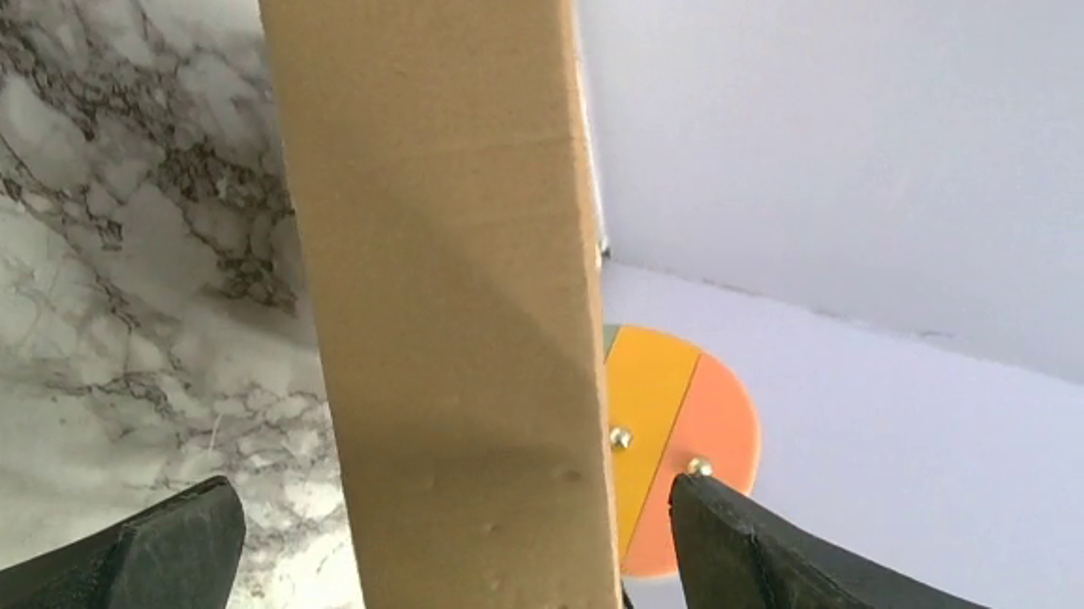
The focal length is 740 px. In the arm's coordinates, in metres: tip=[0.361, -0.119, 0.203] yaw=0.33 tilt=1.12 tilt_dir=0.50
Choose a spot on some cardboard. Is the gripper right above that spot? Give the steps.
Cardboard: at (427, 62)
Going straight down, the gripper lands at: (338, 445)
Error right in the image: about 0.044 m
Error up in the image: about 0.067 m
Image right, in the arm's axes = (cos(yaw), sin(yaw)) = (cos(0.33), sin(0.33)) = (0.946, 0.324)
Image up, in the arm's axes = (-sin(yaw), cos(yaw)) = (-0.324, 0.946)
Move = error right * image right + error up * image up = 0.044 * (0.946, 0.324) + 0.067 * (-0.324, 0.946) = (0.020, 0.078) m
New position = tip + move = (0.361, -0.119) + (0.020, 0.078) = (0.381, -0.041) m
Length of the move = sqrt(0.020^2 + 0.078^2) = 0.081 m
Lined up (within 0.02 m)? 0.081 >= 0.02, so no
